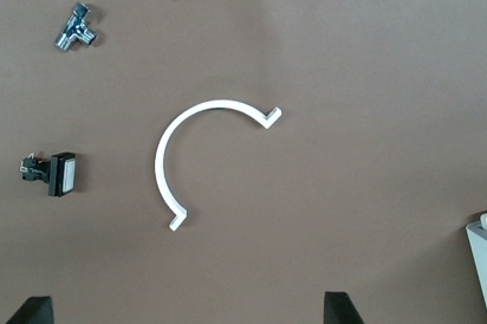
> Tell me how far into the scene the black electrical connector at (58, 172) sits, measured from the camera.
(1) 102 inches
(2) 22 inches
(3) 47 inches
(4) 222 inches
2
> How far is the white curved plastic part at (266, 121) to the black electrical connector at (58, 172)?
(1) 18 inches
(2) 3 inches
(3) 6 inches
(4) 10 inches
4
